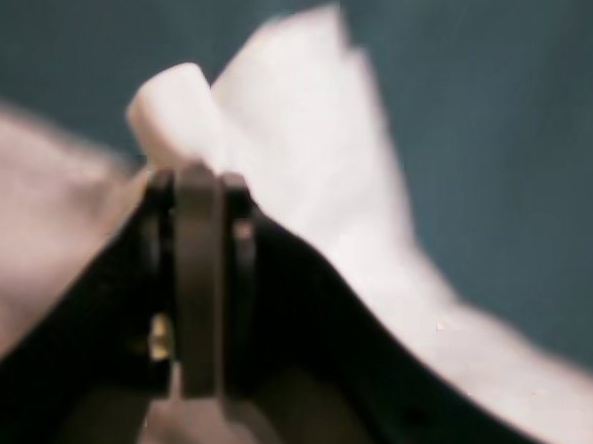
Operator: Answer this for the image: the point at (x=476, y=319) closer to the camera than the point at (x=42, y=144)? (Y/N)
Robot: Y
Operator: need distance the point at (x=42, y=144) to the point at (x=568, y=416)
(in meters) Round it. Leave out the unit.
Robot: 0.23
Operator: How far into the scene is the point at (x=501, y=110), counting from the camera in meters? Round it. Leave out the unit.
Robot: 0.18
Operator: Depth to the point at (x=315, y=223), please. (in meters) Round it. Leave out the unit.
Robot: 0.20
